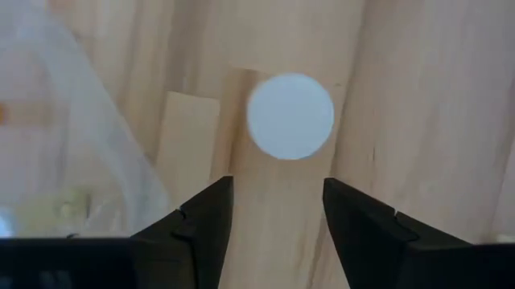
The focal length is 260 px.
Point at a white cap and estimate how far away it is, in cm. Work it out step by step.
Location: (290, 116)
Opposite edges: (246, 116), (334, 116)
Size in the image = 334 - 246 = 88 px
Physical size ≈ 4.6 cm
Depth = focal length · physical size / size in the image = 260 · 4.6 / 88 = 13.6 cm
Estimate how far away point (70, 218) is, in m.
0.204
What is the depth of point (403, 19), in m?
0.196
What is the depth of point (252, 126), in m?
0.136
